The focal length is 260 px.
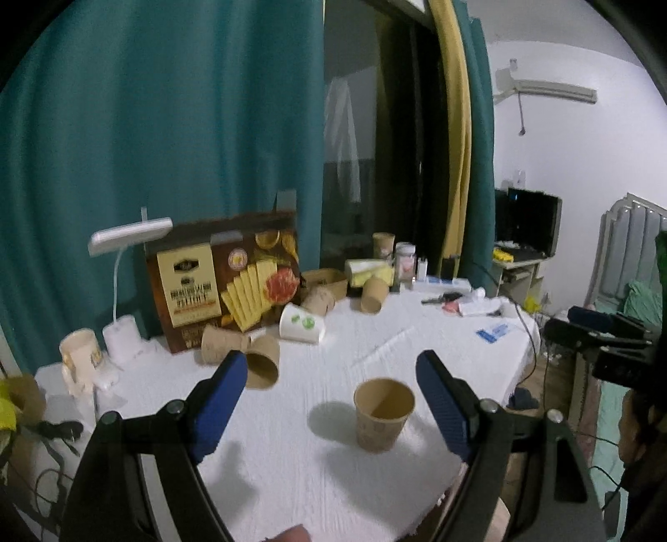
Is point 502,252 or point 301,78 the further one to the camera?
point 502,252

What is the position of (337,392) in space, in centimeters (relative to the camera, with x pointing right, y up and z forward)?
(1.3, -17.5, 38.9)

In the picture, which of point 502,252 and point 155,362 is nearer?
point 155,362

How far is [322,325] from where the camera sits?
51.8 cm

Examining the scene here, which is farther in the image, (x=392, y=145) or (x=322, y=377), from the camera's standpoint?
(x=392, y=145)

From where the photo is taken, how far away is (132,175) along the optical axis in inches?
14.89

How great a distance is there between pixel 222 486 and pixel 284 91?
755 mm

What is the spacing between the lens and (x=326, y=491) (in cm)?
22.6

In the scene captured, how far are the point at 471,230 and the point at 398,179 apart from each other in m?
0.477

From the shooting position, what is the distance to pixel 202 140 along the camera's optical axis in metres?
0.455

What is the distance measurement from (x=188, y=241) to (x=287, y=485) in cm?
42.9

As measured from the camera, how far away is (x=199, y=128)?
0.436 metres

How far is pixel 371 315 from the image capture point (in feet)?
2.057

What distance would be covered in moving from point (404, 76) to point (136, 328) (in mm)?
1603

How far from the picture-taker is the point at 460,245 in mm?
1136

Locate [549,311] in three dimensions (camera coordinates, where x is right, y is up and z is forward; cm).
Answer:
(185.7, -22.8, 156.2)

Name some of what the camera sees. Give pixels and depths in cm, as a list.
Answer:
- table [375, 342]: 52.0 cm
- brown paper cup [384, 413]: 30.9 cm
- white desk lamp [132, 237]: 29.1 cm
- brown cracker box [225, 288]: 49.4 cm
- teal curtain [167, 125]: 38.4 cm
- white worktop [292, 459]: 26.9 cm

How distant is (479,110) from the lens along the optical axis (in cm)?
86.9
